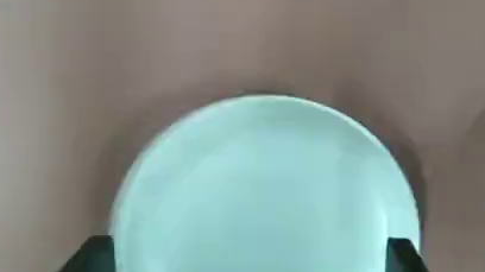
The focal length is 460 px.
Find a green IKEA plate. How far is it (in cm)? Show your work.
Location: (256, 215)
Edge pixels: (112, 233), (419, 233)
Size in pixels = 419 - 112 = 307 px
Real size ≈ 20.8 cm
Distance = focal length × real size / size in pixels = 460 × 20.8 / 307 = 31.2 cm
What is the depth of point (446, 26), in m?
0.326
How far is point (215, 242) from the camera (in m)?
0.321
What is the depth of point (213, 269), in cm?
32.1
